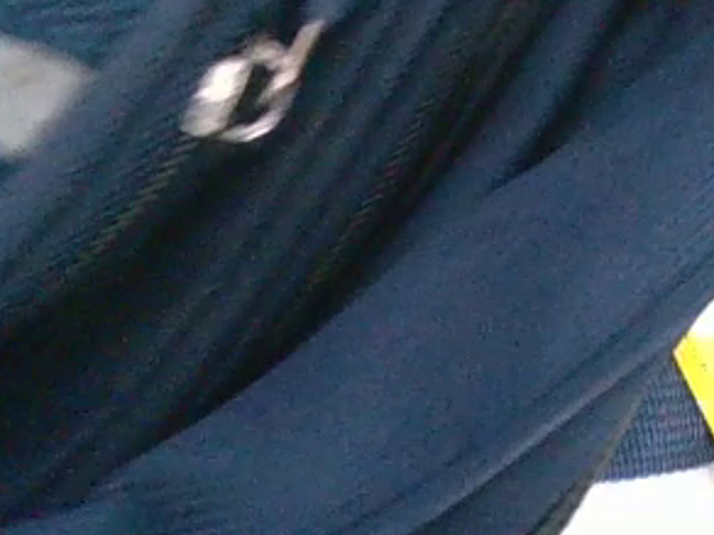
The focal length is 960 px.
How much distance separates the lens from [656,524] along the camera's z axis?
18.0 cm

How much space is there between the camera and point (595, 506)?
0.588 ft

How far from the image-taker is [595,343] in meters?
0.080

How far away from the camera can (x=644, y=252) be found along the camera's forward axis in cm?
8.3

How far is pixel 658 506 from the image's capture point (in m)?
0.181
